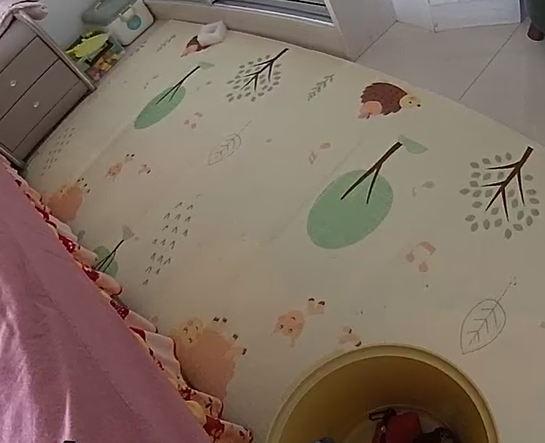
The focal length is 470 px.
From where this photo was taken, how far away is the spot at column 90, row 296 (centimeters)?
About 65.9 cm.
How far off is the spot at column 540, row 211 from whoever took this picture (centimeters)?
That's 83.0 cm.
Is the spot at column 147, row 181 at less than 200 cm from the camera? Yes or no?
yes
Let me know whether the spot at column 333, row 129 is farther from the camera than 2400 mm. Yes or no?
no
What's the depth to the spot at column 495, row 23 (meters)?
Its depth is about 1.160 m.
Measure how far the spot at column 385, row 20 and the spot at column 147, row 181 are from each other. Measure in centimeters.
I'd say 83.9 cm.
